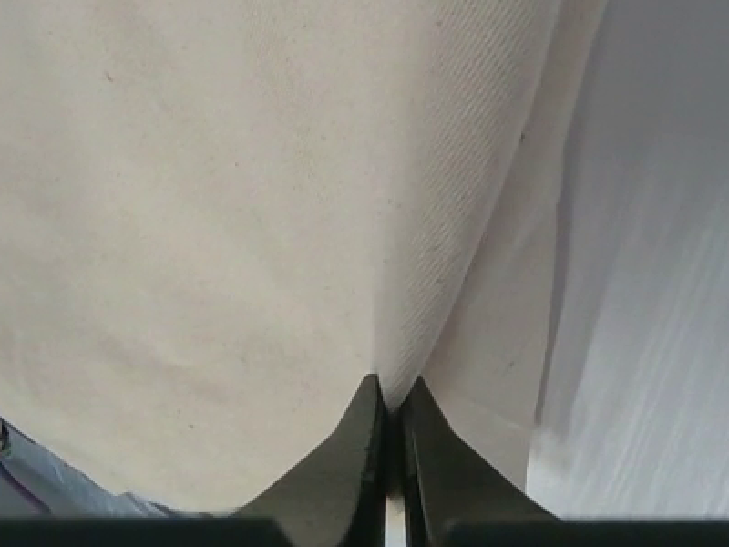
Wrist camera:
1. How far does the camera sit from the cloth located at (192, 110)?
It's roughly 20.1 centimetres from the lens.
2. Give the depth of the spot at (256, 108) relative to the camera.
It's 18.5 centimetres away.
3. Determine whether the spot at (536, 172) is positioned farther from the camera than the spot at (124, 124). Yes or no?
No.
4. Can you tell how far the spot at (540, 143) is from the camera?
Maybe 16.9 centimetres.
